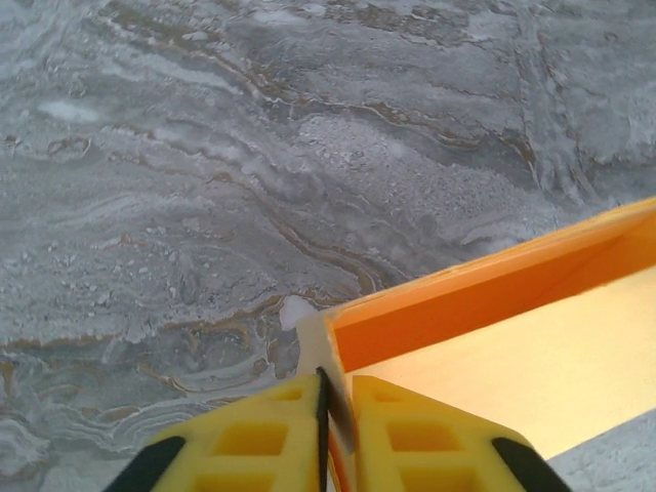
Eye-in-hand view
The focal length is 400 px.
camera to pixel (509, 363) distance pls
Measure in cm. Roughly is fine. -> 10 cm.
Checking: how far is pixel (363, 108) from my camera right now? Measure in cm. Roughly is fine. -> 28 cm.
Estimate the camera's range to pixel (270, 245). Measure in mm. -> 225 mm.
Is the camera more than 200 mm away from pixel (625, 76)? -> Yes.
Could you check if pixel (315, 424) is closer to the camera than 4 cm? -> No.
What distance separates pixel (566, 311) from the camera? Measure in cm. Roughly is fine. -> 11 cm.
